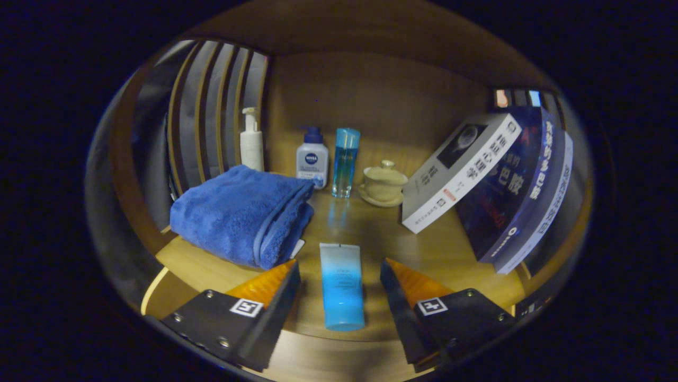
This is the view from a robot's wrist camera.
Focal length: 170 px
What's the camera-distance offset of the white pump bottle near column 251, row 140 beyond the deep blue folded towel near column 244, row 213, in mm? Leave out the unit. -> 121
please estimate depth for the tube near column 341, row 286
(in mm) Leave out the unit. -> 121
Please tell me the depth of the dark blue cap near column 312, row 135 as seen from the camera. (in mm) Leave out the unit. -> 275
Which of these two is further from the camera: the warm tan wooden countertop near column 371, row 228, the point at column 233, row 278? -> warm tan wooden countertop near column 371, row 228
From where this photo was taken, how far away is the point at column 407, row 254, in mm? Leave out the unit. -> 200
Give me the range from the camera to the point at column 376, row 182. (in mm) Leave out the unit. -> 270
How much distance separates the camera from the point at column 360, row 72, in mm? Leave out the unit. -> 255
